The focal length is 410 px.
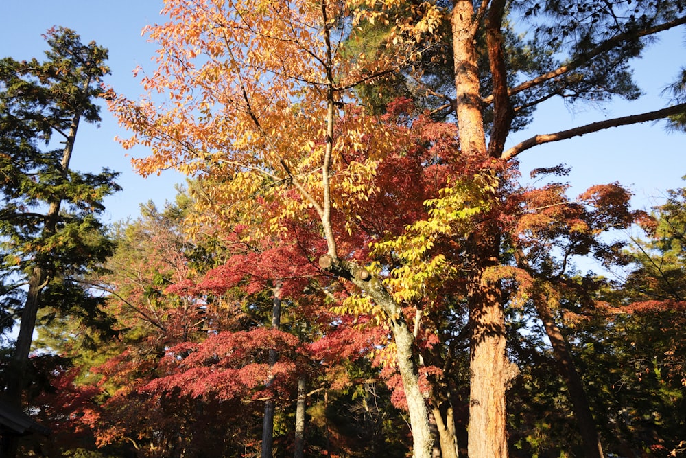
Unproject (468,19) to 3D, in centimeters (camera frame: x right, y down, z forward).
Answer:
(261, -434, 850)

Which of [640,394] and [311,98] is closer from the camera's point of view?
[311,98]

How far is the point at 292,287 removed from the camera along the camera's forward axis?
426 inches

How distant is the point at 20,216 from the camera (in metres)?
10.4

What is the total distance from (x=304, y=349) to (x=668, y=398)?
12714 mm

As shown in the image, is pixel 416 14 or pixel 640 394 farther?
pixel 640 394

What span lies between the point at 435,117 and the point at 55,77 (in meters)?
10.8

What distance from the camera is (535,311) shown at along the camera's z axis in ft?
46.8

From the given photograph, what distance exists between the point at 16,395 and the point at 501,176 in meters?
11.1

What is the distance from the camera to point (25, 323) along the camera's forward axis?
9.44m

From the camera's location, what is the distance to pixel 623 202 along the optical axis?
7.10 metres

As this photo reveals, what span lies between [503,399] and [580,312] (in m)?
8.87

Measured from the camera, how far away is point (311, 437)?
61.3 ft

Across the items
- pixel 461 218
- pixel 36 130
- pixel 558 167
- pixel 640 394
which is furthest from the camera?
pixel 640 394

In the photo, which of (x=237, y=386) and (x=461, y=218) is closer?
(x=461, y=218)

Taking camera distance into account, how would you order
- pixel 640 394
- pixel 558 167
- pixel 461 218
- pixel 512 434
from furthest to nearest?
pixel 512 434 > pixel 640 394 > pixel 558 167 > pixel 461 218

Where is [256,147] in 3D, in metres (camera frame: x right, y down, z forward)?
(-1.30, -1.22, 6.12)

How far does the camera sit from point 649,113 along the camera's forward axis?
6.96m

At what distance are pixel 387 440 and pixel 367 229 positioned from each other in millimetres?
14059

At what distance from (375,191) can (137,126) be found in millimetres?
3833

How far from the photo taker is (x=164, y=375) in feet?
38.5

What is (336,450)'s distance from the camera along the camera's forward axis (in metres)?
17.8

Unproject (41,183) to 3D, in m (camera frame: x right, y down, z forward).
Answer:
(-7.38, -1.11, 10.03)
